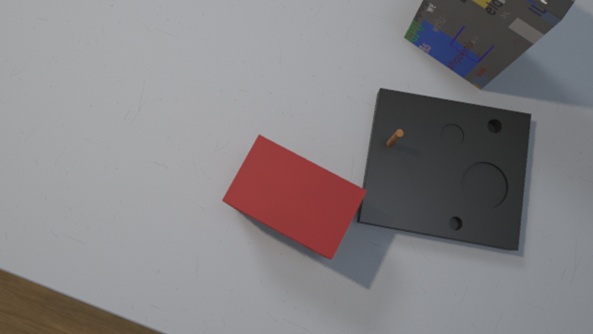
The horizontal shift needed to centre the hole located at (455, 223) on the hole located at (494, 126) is 11 centimeters.
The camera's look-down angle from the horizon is 81°.
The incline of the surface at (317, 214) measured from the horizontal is 0°.
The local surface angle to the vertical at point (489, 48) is 0°.
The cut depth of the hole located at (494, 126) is 2 centimeters.
